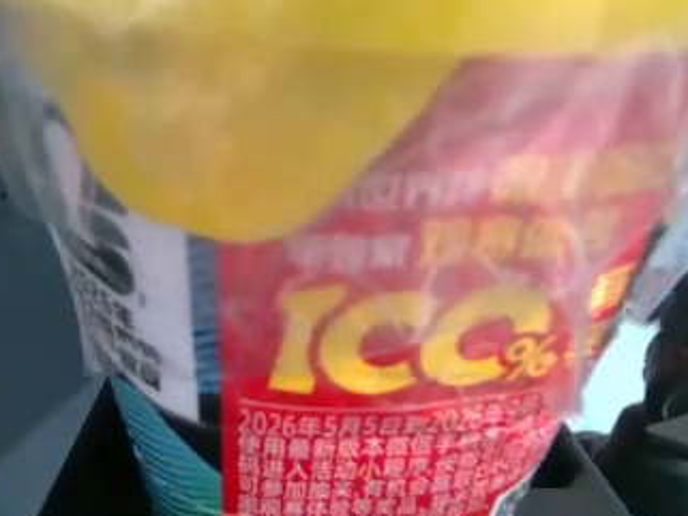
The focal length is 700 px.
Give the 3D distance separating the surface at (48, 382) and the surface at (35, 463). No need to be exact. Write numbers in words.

six centimetres

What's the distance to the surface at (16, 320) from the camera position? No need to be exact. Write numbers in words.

forty-two centimetres

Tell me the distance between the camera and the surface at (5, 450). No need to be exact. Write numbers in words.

thirty-four centimetres

